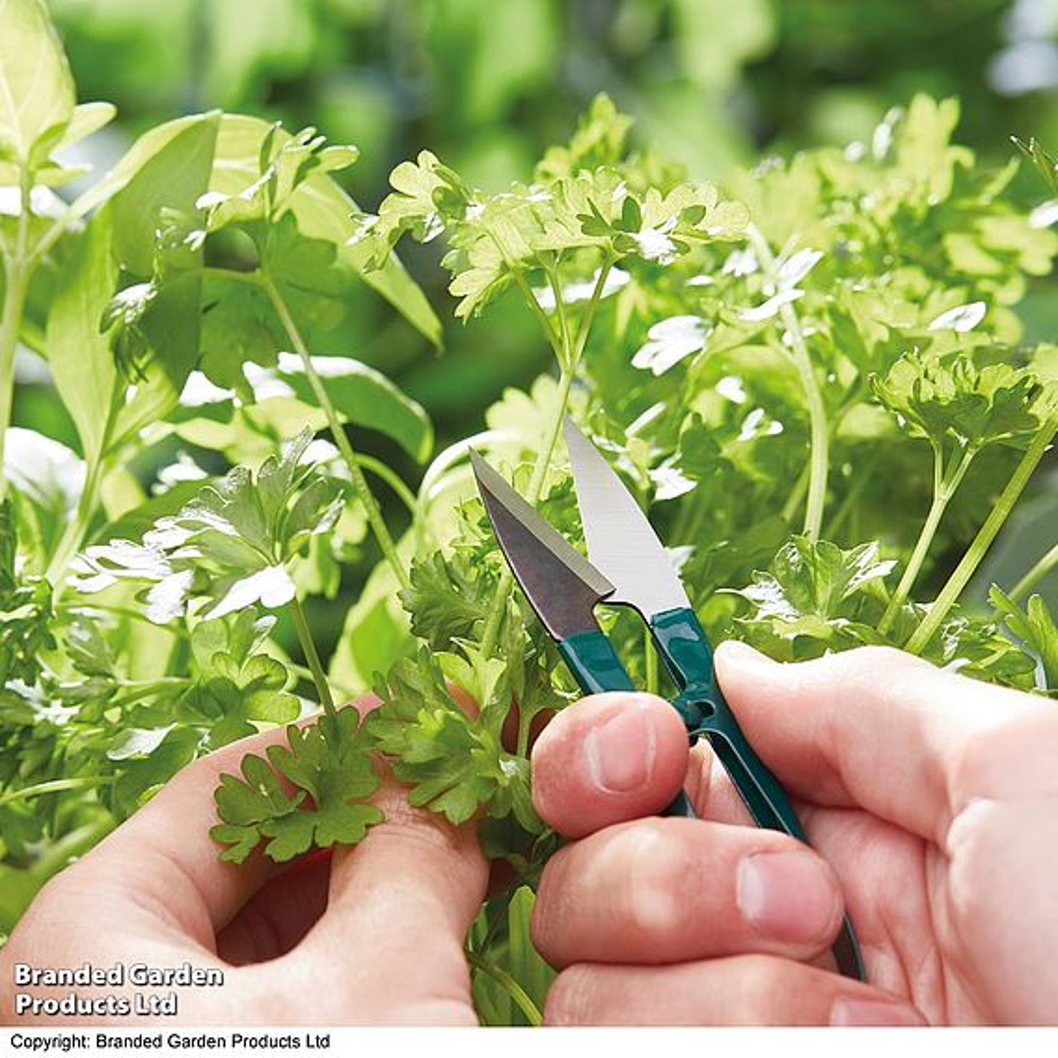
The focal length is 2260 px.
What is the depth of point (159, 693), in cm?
41.8
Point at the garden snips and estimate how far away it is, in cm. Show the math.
Pixel: (656, 604)
Edge pixels: (472, 453), (857, 973)
Span in the image = √((857 - 472)² + (973 - 453)²) = 647 px
Real span ≈ 10.5 cm
Depth = focal length × real span / span in the image = 2260 × 10.5 / 647 = 36.7 cm
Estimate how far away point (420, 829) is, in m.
0.361
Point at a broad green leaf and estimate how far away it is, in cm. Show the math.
Pixel: (185, 271)
Edge pixels: (151, 420), (185, 122)
Span in the image = √((185 - 151)² + (420 - 122)²) = 300 px
Real span ≈ 5.8 cm
Depth = focal length × real span / span in the image = 2260 × 5.8 / 300 = 43.7 cm
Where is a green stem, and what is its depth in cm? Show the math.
Pixel: (548, 444)
Edge pixels: (485, 656), (608, 261)
Span in the image = √((608 - 485)² + (656 - 261)²) = 414 px
Real span ≈ 7.0 cm
Depth = focal length × real span / span in the image = 2260 × 7.0 / 414 = 38.2 cm
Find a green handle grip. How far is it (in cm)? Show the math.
Pixel: (732, 742)
Edge pixels: (658, 615), (863, 976)
Span in the image = √((863 - 658)² + (976 - 615)²) = 415 px
Real span ≈ 6.7 cm
Depth = focal length × real span / span in the image = 2260 × 6.7 / 415 = 36.5 cm
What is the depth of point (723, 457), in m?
0.427
